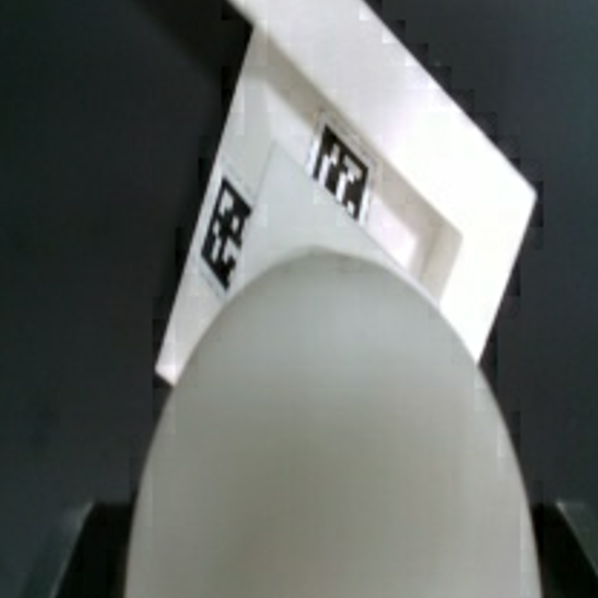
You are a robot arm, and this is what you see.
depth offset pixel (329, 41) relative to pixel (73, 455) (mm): -46
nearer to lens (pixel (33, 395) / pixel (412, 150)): pixel (412, 150)
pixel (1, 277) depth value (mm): 186
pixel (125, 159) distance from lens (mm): 182
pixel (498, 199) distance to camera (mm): 166
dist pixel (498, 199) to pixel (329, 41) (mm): 70
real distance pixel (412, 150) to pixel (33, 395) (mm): 166
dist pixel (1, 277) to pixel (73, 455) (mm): 51
